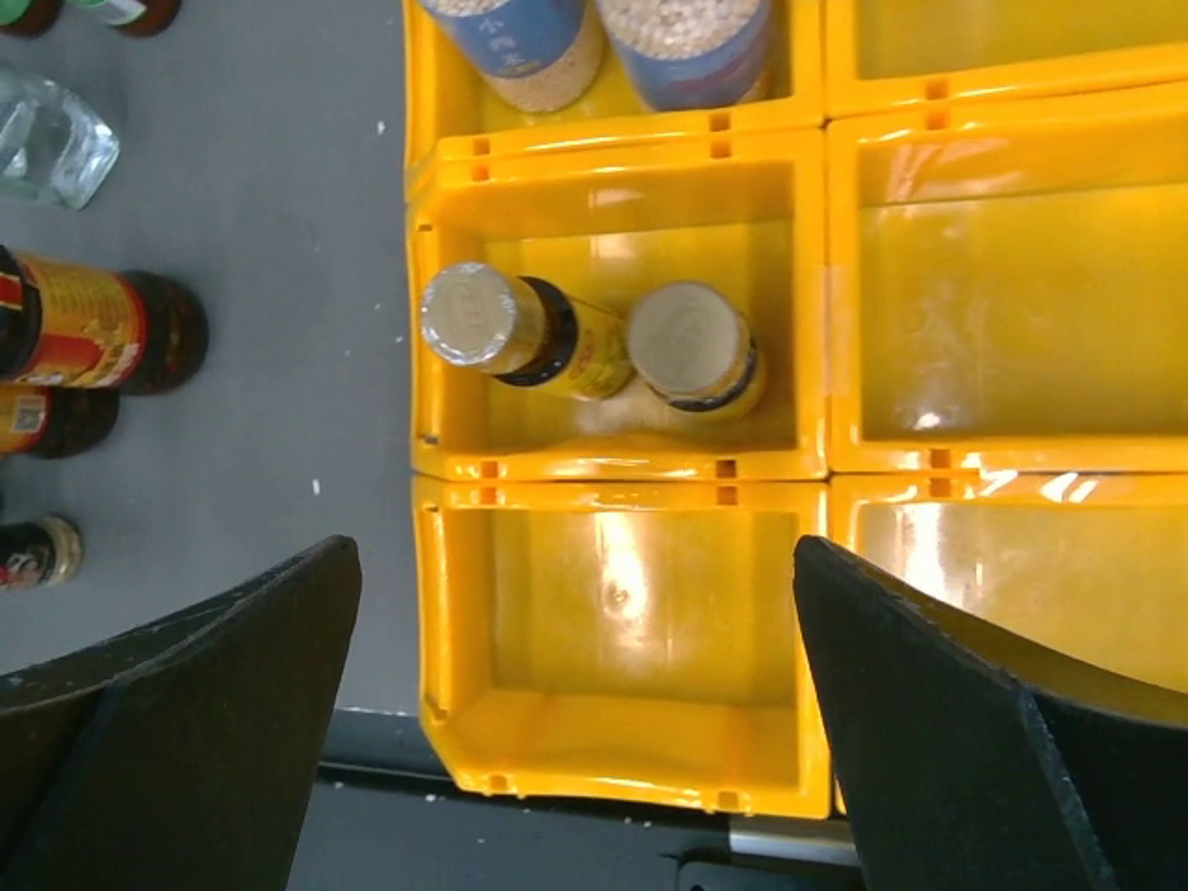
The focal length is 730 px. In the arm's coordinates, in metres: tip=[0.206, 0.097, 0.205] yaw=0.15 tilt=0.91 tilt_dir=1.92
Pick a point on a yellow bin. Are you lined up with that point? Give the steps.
Yellow bin: at (613, 650)
Spot straight below the gripper: (656, 512)
Offset right in the picture: about -0.031 m
Offset up in the picture: about -0.071 m
Picture right, in the arm's axes = (cos(yaw), sin(yaw)) = (cos(0.15), sin(0.15)) = (0.989, 0.149)
Picture up, in the arm's axes = (-sin(yaw), cos(yaw)) = (-0.149, 0.989)
Move = offset right * picture right + offset up * picture up = -0.031 * (0.989, 0.149) + (-0.071) * (-0.149, 0.989) = (-0.020, -0.075) m
New position = tip + move = (0.206, 0.097) + (-0.020, -0.075) = (0.186, 0.022) m
Distance to move = sqrt((-0.020)^2 + (-0.075)^2) = 0.078 m
Lined up (within 0.02 m)? 0.078 >= 0.02, so no
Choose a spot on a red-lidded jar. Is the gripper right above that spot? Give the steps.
Red-lidded jar: at (80, 325)
Spot straight below the gripper: (656, 512)
Offset right in the picture: about -0.253 m
Offset up in the picture: about 0.076 m
Picture right, in the arm's axes = (cos(yaw), sin(yaw)) = (cos(0.15), sin(0.15)) = (0.989, 0.149)
Picture up, in the arm's axes = (-sin(yaw), cos(yaw)) = (-0.149, 0.989)
Move = offset right * picture right + offset up * picture up = -0.253 * (0.989, 0.149) + 0.076 * (-0.149, 0.989) = (-0.262, 0.037) m
New position = tip + move = (0.206, 0.097) + (-0.262, 0.037) = (-0.056, 0.134) m
Distance to move = sqrt((-0.262)^2 + 0.037^2) = 0.265 m
Lined up (within 0.02 m)? 0.265 >= 0.02, so no
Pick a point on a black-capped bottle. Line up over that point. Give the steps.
Black-capped bottle: at (39, 552)
Spot straight below the gripper: (656, 512)
Offset right in the picture: about -0.346 m
Offset up in the picture: about -0.035 m
Picture right, in the arm's axes = (cos(yaw), sin(yaw)) = (cos(0.15), sin(0.15)) = (0.989, 0.149)
Picture up, in the arm's axes = (-sin(yaw), cos(yaw)) = (-0.149, 0.989)
Move = offset right * picture right + offset up * picture up = -0.346 * (0.989, 0.149) + (-0.035) * (-0.149, 0.989) = (-0.337, -0.086) m
New position = tip + move = (0.206, 0.097) + (-0.337, -0.086) = (-0.131, 0.011) m
Distance to move = sqrt((-0.337)^2 + (-0.086)^2) = 0.348 m
Lined up before the move (within 0.02 m)? 0.348 >= 0.02, so no
